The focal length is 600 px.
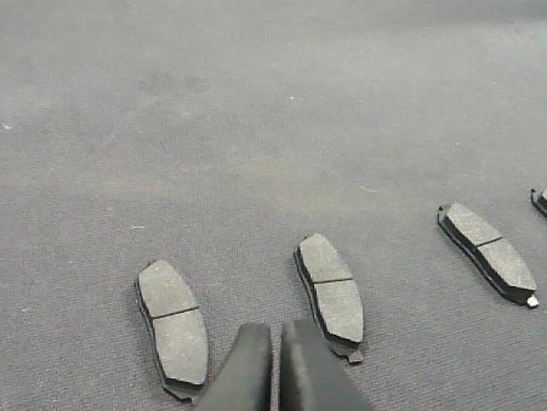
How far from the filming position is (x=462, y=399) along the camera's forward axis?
0.39 metres

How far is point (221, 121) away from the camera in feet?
1.90

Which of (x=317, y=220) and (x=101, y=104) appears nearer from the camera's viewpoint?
(x=317, y=220)

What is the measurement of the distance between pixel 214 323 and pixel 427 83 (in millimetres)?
434

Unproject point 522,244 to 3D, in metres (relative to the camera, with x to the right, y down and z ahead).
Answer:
(0.214, 0.034, 0.517)

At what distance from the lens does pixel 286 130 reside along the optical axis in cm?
58.6

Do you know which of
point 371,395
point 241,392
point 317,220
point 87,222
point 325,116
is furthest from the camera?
point 325,116

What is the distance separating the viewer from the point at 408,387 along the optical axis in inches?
15.47

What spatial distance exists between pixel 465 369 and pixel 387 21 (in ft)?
1.79

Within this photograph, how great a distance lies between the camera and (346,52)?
28.66 inches

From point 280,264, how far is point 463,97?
361mm

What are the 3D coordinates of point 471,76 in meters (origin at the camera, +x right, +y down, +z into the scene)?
(0.241, -0.157, 0.734)

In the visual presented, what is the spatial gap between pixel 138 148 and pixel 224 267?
15.4cm

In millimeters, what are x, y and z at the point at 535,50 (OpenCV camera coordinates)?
(357, -212, 822)

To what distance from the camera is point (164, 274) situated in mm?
413

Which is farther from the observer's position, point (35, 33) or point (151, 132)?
point (35, 33)

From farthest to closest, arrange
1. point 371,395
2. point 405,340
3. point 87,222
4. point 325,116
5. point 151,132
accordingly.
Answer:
point 325,116, point 151,132, point 87,222, point 405,340, point 371,395

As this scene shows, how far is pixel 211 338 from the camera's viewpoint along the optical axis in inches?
15.57

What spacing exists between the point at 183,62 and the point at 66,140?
0.18 meters

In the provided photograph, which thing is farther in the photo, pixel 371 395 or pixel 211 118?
pixel 211 118

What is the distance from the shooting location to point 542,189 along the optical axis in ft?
1.91

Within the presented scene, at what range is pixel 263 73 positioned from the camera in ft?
2.17

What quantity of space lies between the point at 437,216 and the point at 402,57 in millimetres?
292
